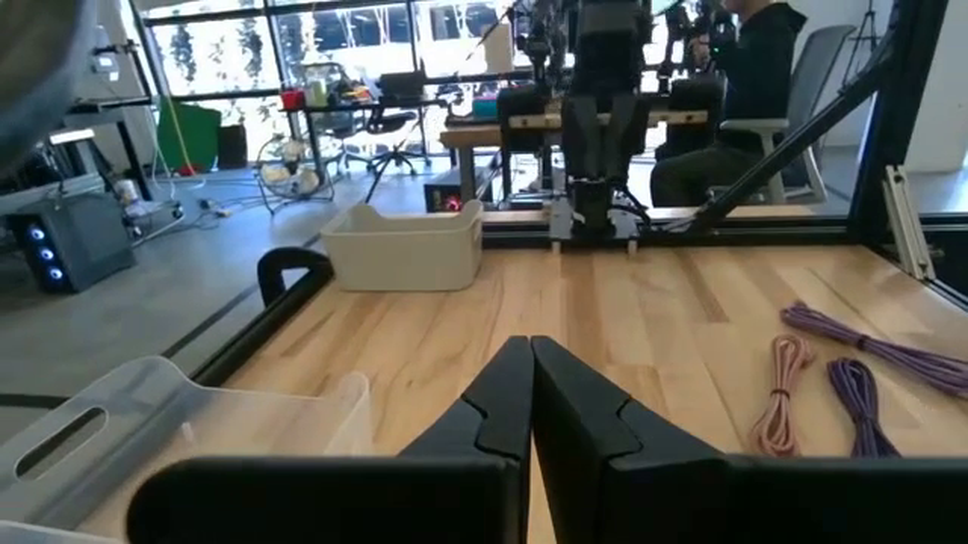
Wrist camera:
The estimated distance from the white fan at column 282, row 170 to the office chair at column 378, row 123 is 95.5 centimeters.
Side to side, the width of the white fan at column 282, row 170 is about 42.3 centimeters.
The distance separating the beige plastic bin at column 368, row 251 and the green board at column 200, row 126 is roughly 390.7 centimeters.
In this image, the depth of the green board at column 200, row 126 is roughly 372.7 centimeters.
